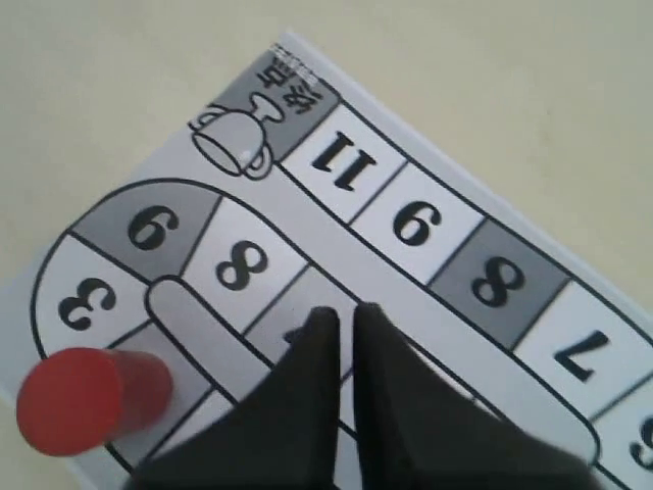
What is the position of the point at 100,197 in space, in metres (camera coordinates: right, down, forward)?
(-0.105, -0.013, 0.235)

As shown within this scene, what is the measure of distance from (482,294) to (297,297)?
83 mm

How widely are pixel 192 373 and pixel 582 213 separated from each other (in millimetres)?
191

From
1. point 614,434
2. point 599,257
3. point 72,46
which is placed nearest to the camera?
point 614,434

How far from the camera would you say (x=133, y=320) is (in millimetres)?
220

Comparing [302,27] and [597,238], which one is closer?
[597,238]

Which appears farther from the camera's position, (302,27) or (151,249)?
(302,27)

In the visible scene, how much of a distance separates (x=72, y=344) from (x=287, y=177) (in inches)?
4.67

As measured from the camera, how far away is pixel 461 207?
0.238m

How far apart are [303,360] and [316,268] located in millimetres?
141

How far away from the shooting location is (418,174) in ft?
0.797

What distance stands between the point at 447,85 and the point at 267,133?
0.094 meters

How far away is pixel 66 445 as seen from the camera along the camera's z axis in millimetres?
153

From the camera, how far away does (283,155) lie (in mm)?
244

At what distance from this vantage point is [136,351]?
0.708 ft

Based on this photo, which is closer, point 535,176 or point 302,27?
point 535,176

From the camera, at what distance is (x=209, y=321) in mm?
221

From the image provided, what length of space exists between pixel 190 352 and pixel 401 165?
12.9 centimetres

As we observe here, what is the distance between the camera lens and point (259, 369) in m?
0.216

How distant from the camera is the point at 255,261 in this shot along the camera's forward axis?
229mm

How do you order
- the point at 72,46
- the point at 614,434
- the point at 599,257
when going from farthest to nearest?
the point at 72,46
the point at 599,257
the point at 614,434

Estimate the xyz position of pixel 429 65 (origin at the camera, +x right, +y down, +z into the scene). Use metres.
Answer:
(0.053, -0.082, 0.260)

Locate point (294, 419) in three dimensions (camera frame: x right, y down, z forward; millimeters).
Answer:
(-4, 27, 69)
